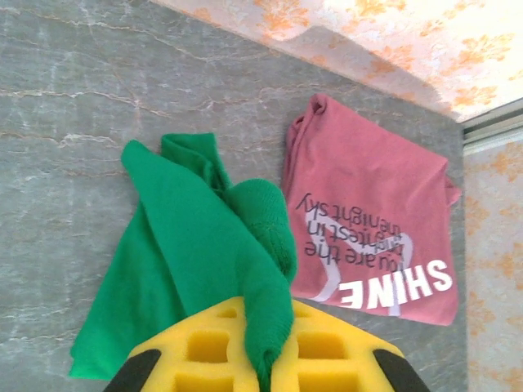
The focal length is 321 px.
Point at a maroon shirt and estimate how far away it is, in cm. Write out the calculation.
Position in the image: (368, 221)
Edges: (366, 312), (373, 123)
Span in pixels = sqrt((373 - 366)^2 + (312 - 123)^2) = 189 px
Real span: about 19.2 cm
Depth = focal length * real span / span in pixels = 321 * 19.2 / 189 = 32.6 cm
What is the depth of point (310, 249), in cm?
30.7
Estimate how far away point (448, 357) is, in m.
0.379
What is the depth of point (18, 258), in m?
0.233
